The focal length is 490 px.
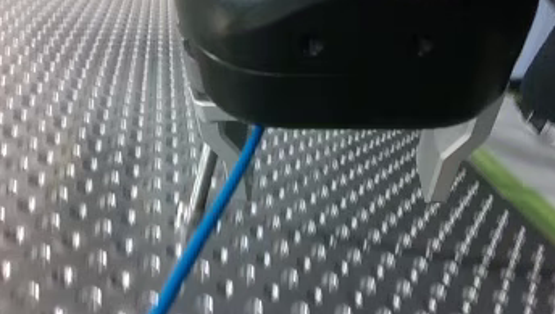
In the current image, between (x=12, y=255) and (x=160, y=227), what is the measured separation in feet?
0.192

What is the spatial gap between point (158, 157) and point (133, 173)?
23 mm

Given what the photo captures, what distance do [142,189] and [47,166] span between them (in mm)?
45

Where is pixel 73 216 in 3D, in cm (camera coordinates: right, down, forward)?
(-8.8, 2.6, 21.7)

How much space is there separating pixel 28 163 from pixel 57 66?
0.134 meters

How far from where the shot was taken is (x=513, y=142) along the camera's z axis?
1.843 ft

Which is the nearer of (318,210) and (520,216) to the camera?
(318,210)

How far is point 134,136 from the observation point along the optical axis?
11.56 inches

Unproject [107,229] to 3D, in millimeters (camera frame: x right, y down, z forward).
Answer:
(-72, 31, 212)

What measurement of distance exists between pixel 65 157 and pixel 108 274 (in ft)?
0.289

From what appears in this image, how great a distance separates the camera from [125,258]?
200 mm

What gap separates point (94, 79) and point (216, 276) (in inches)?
8.04

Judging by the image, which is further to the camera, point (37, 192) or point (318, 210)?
point (318, 210)

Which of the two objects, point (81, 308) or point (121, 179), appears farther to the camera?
point (121, 179)

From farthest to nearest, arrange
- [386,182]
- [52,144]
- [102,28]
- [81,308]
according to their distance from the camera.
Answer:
1. [102,28]
2. [386,182]
3. [52,144]
4. [81,308]

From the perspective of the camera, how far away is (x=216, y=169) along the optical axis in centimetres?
28.5

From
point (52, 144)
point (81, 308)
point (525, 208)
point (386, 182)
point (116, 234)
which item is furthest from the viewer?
point (525, 208)

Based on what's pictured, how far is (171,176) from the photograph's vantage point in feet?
0.871

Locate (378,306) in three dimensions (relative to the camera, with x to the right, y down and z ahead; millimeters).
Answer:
(45, 67, 218)

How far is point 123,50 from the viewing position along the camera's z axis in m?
0.421

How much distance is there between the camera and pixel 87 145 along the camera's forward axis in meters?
0.269

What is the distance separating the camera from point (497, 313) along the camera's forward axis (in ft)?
0.790

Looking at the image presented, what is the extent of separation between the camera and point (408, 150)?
414mm
